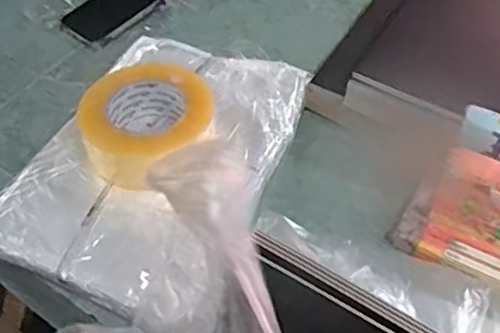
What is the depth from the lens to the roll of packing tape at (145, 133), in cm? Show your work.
Opposite edges: (94, 168), (198, 75)
Physical size across the view ≈ 14.1 cm
Size in the image = √((198 − 94)² + (168 − 75)²) = 140 px
Focal length ≈ 620 px
Distance from the camera = focal length × physical size ÷ size in the image = 620 × 14.1 ÷ 140 = 62.4 cm
